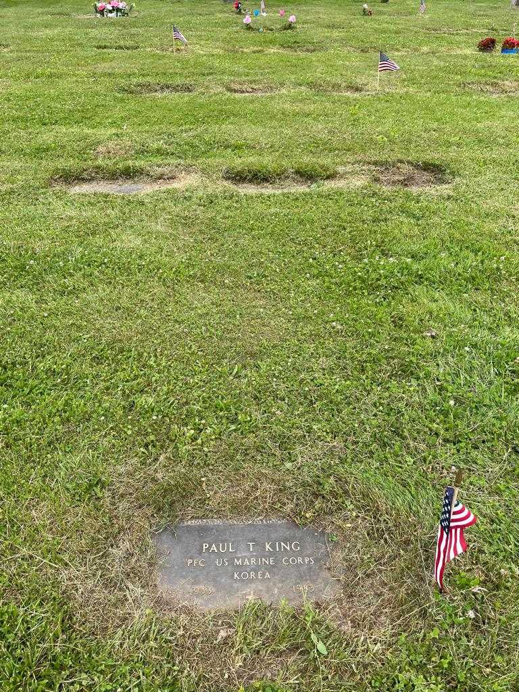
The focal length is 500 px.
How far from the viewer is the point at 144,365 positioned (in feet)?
13.7

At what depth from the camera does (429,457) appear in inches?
133

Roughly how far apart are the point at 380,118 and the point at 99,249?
21.5 feet

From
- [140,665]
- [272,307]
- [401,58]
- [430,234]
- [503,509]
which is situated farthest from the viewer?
[401,58]

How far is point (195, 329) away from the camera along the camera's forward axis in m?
4.54

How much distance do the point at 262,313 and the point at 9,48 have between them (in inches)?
631

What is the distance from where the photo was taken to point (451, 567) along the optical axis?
282 cm

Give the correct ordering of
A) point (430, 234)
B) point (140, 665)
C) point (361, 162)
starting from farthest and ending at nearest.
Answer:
point (361, 162)
point (430, 234)
point (140, 665)

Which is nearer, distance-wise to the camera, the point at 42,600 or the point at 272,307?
the point at 42,600

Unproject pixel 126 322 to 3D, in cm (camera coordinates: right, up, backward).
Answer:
(-124, 22, -461)

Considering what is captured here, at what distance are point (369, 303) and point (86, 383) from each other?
2696 millimetres

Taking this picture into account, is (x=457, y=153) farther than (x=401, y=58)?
No

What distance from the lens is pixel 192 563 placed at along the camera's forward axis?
9.52 ft

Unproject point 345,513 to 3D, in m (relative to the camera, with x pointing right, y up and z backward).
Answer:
(0.54, -1.06, -3.12)

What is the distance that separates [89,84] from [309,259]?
31.0 ft

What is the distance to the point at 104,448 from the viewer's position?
3488 mm

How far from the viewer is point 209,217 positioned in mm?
6266

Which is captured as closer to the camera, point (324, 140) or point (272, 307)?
point (272, 307)

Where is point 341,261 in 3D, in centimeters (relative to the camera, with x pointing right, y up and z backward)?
(90, 92, -540)

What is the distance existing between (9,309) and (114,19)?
20.0 meters

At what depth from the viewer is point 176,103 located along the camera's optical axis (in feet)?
34.2

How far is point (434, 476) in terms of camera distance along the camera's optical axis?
3295 millimetres

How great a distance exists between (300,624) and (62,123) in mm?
9660
